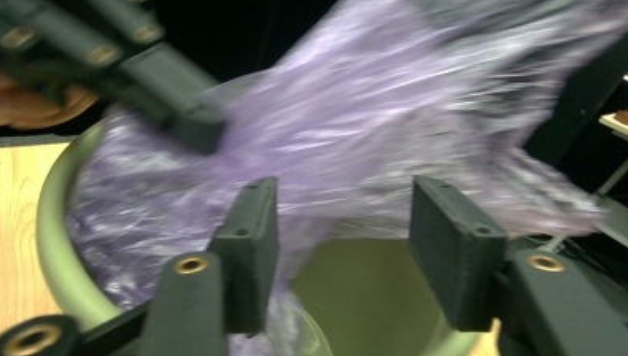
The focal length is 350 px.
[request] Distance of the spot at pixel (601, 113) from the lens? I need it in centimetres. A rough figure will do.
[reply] Somewhere near 135 cm.
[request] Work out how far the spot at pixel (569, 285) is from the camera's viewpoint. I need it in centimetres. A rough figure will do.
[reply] Maybe 6 cm.
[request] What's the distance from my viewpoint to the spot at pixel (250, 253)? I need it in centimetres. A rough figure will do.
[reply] 6 cm, roughly.
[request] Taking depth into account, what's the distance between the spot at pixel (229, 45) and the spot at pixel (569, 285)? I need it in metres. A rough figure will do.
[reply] About 1.45 m, straight-line.
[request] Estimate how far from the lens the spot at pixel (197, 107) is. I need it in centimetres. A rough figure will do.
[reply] I'd estimate 12 cm.
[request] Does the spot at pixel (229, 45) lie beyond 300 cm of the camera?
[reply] No.
